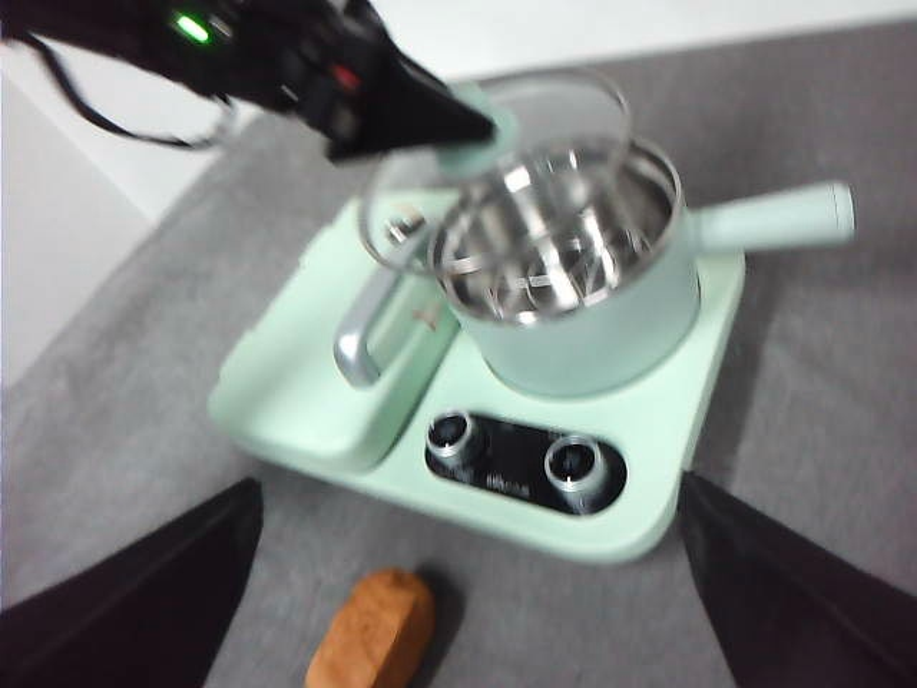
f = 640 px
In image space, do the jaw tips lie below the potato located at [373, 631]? No.
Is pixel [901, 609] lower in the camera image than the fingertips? Yes.
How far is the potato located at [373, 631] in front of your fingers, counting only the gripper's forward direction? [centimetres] Around 18.7cm.
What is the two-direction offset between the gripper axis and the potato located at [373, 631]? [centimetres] 5.7cm to the left / 22.2cm down.
